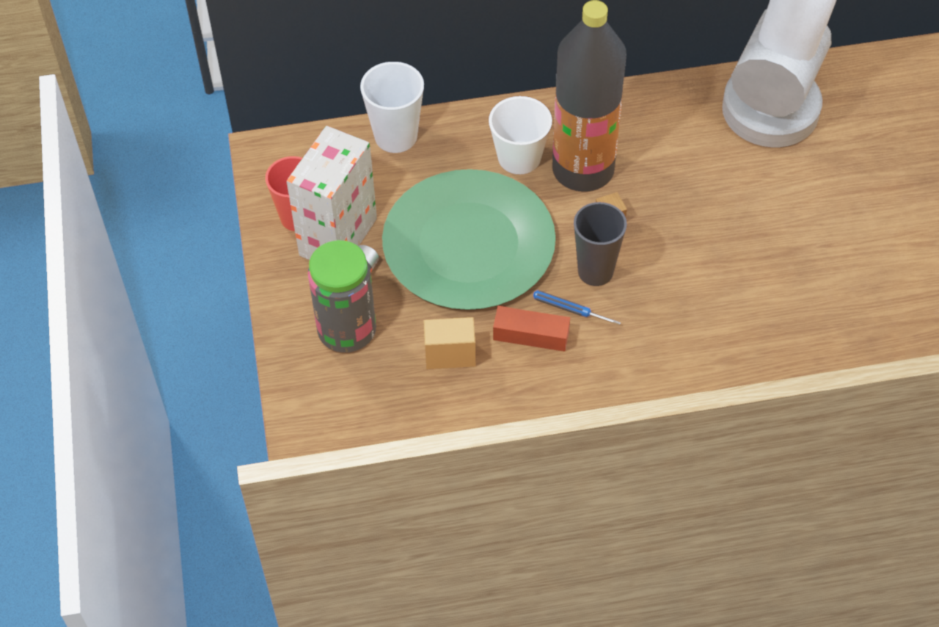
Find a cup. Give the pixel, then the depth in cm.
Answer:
(393, 104), 230.2 cm

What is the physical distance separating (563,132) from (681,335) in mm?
314

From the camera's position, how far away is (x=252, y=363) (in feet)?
9.917

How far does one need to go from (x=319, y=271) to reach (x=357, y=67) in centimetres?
74.3

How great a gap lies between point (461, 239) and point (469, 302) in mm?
111

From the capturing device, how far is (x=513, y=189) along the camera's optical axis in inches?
88.24

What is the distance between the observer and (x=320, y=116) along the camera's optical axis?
8.976 ft

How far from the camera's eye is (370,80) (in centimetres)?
224.6

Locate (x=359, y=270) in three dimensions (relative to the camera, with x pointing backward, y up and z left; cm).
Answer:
(-199.8, 5.3, 13.6)

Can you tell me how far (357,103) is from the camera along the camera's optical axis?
272.7cm

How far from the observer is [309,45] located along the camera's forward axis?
2.591 metres

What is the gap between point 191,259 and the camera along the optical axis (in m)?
3.156

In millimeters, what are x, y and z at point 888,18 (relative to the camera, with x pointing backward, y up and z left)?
(-2786, 505, -718)

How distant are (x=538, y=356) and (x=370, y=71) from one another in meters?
0.469

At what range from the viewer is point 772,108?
7.347ft

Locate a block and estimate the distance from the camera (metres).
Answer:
(531, 328), 2.092 metres

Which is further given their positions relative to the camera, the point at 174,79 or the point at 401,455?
the point at 174,79

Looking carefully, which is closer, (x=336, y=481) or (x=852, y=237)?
(x=336, y=481)

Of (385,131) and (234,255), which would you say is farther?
(234,255)
